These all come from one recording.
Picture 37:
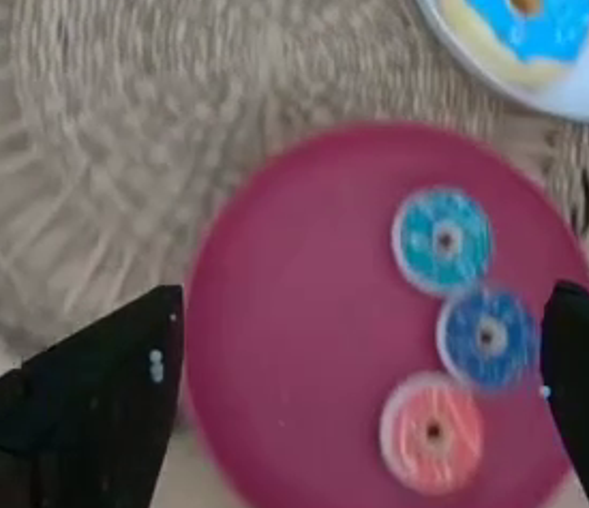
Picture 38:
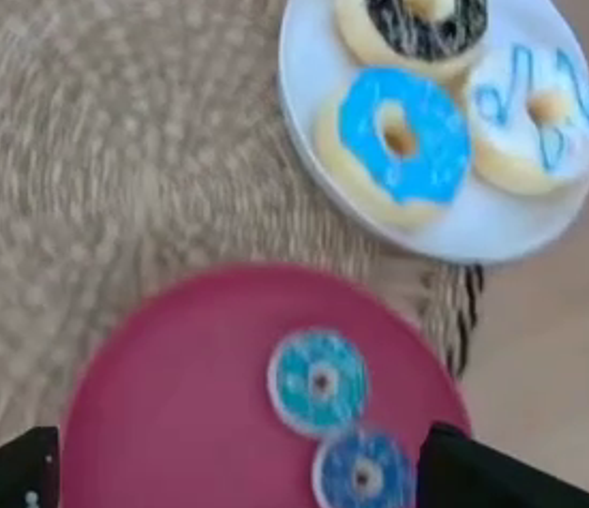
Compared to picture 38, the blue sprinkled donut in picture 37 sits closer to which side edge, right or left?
right

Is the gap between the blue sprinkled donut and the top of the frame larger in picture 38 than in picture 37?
yes

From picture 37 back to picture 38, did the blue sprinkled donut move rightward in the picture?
no

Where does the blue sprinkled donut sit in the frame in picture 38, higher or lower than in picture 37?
lower

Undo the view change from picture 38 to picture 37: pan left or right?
right

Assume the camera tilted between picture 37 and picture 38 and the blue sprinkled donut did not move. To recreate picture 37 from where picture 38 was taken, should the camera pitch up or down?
down

